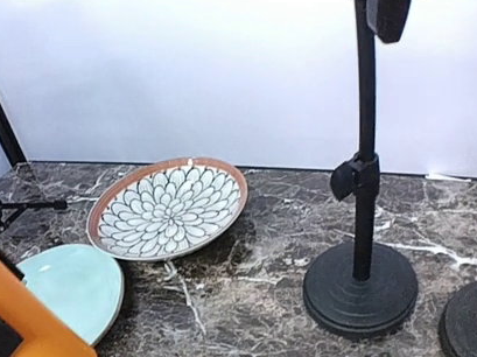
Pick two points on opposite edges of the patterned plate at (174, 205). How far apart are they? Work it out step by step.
Physical size ≈ 20.2 cm
Opposite edges: (88, 229), (246, 190)
Apparent size = sqrt((246 - 88)^2 + (229 - 190)^2) = 163 px
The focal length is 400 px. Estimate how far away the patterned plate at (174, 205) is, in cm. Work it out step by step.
Depth = focal length * physical size / apparent size = 400 * 20.2 / 163 = 49.6 cm
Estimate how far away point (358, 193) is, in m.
0.274
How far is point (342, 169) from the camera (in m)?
0.256
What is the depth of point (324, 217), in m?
0.448
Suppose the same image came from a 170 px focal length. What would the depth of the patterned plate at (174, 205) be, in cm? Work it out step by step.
Depth = focal length * physical size / apparent size = 170 * 20.2 / 163 = 21.1 cm
